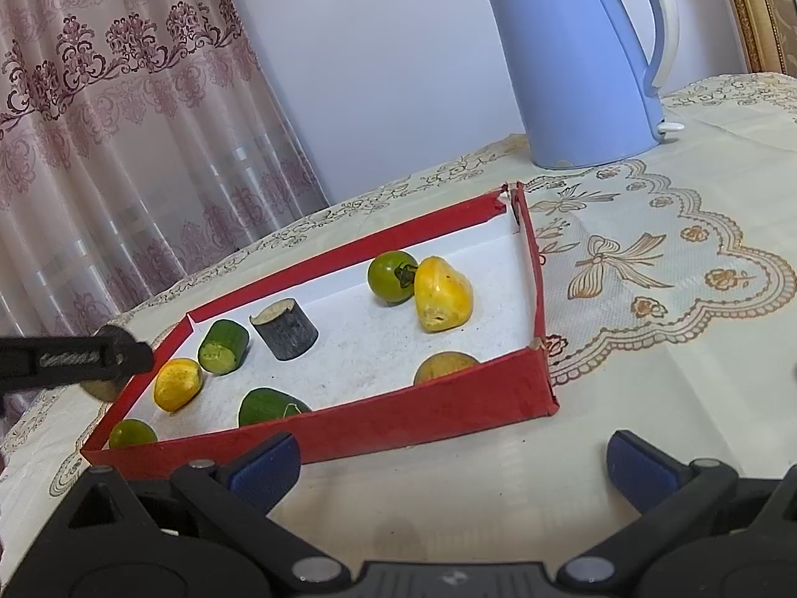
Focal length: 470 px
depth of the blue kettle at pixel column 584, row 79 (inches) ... 15.0
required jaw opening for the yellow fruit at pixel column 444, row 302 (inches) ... 1.2
